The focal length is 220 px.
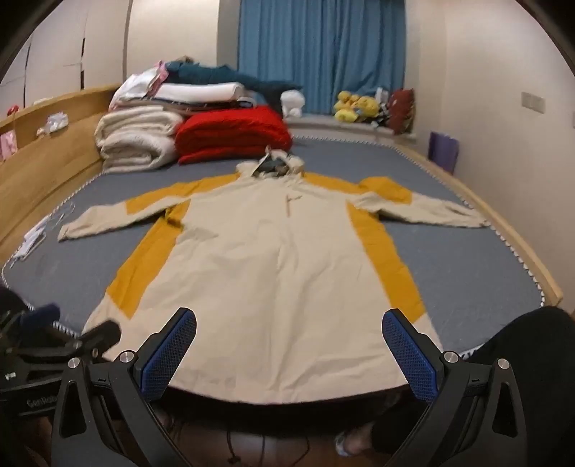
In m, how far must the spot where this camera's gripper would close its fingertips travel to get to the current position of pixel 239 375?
0.190

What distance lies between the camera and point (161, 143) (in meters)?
0.891

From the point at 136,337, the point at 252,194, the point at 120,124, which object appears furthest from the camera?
the point at 120,124

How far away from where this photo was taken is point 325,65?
158.2 centimetres

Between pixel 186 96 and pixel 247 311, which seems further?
pixel 186 96

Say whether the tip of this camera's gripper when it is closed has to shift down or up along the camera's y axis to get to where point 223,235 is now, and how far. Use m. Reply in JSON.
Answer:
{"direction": "up", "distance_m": 0.054}

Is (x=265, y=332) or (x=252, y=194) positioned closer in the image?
(x=265, y=332)

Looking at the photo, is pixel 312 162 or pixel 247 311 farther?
pixel 312 162

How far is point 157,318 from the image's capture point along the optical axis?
1.012 ft

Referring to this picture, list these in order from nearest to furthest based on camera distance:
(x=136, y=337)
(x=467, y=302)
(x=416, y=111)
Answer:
(x=136, y=337) < (x=467, y=302) < (x=416, y=111)

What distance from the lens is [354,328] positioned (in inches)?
12.12

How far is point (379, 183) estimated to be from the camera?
69.9 centimetres

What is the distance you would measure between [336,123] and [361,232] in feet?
3.906

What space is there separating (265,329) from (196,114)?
111.2 centimetres

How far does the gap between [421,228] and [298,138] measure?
45.67 inches

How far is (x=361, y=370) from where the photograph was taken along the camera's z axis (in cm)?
25.2

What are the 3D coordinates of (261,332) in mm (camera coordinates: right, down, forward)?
(-38, 127, 299)

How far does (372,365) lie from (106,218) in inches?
32.43

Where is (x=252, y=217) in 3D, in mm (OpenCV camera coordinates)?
(-92, -68, 567)

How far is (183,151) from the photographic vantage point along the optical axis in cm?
95.9

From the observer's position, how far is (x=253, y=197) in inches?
25.67

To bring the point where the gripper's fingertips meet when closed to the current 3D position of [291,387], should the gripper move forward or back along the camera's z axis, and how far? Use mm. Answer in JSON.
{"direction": "forward", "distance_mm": 111}

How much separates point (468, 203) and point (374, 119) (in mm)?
1052

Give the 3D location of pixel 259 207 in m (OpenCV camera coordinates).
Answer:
(-0.079, -0.099, 0.607)

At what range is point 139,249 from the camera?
43.6 cm

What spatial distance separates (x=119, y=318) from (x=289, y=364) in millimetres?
305

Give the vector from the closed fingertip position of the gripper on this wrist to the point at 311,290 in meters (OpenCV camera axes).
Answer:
(0.037, 0.041, 0.235)
